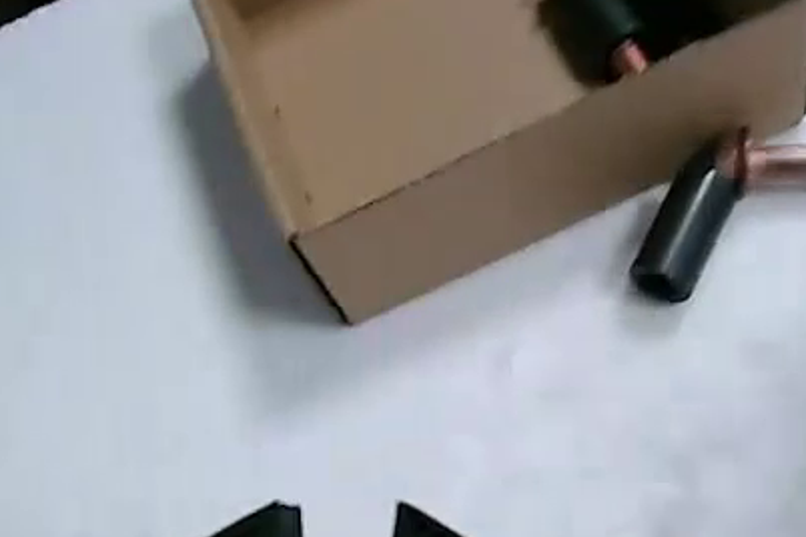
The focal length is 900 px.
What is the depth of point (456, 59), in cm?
31.8
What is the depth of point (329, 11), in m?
0.35
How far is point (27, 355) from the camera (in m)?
0.33
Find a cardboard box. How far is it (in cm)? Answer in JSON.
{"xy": [426, 137], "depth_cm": 30.6}
